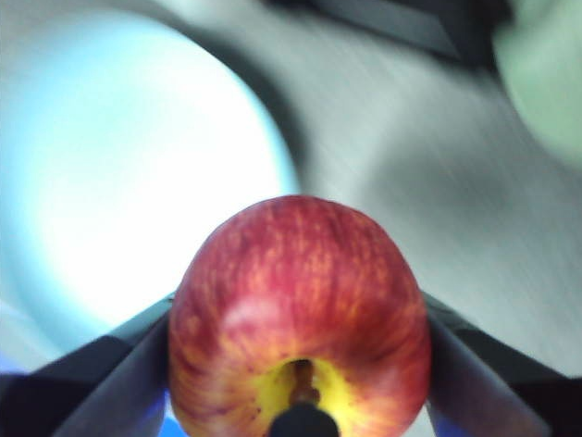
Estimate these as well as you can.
distance camera the apple at (301,319)
roughly 8.3cm
Locate a blue plate and estimate the distance from the camera (cm).
(124,171), 26.4cm
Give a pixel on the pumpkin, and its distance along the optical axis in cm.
No pumpkin in view, so I can't say.
